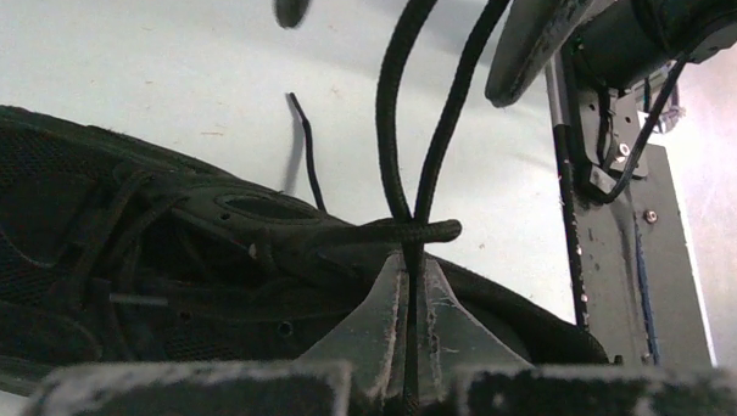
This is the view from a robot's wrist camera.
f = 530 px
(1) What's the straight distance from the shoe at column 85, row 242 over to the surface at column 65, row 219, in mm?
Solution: roughly 10 millimeters
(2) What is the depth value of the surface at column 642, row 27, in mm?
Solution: roughly 350 millimeters
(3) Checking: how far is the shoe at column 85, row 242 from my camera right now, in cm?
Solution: roughly 16.4 centimeters
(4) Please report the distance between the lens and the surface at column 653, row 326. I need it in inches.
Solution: roughly 13.7 inches
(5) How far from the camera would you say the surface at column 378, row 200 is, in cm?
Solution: roughly 29.9 centimeters
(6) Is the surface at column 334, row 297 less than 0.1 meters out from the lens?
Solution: no
